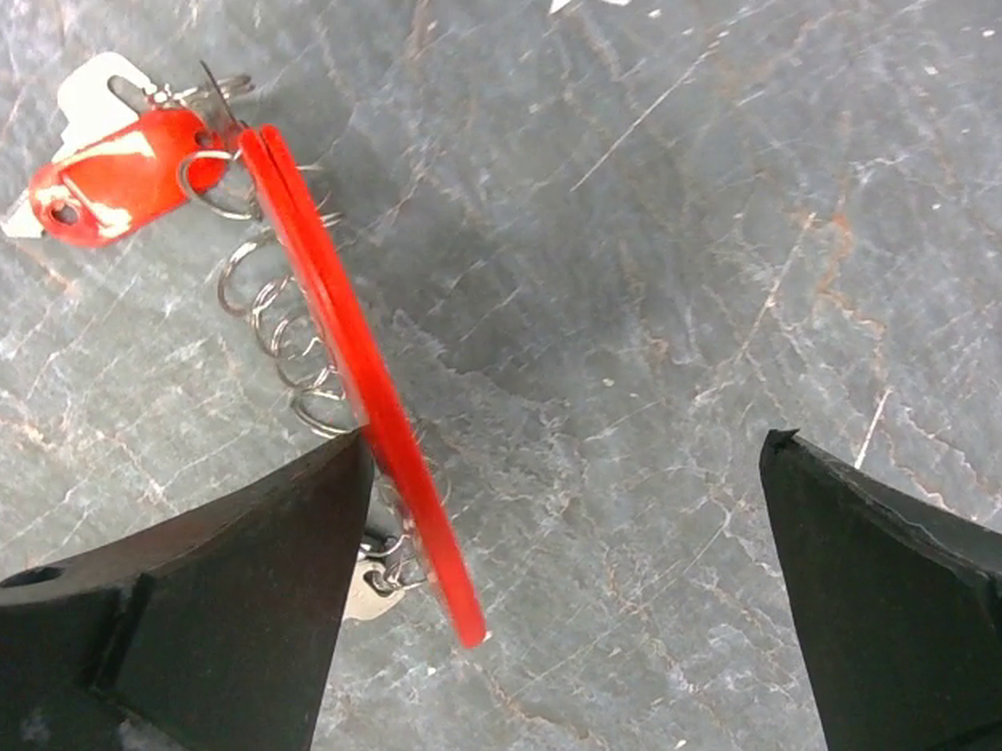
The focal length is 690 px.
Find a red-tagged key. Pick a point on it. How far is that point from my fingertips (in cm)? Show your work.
Where the fingertips would meet: at (565, 447), depth ≈ 15.0 cm
Red-tagged key: at (103, 191), depth ≈ 17.3 cm
Ahead = object depth - fingertip depth = 17.3 - 15.0 = 2.3 cm
Right of the fingertips ≈ -11.7 cm
Down from the fingertips ≈ -6.2 cm
Straight-line distance = sqrt(ahead^2 + right^2 + down^2) = sqrt(2.3^2 + (-11.7)^2 + (-6.2)^2) = 13.4 cm
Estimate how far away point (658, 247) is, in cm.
23.5
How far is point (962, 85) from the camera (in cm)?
25.5
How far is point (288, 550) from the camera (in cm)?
10.6
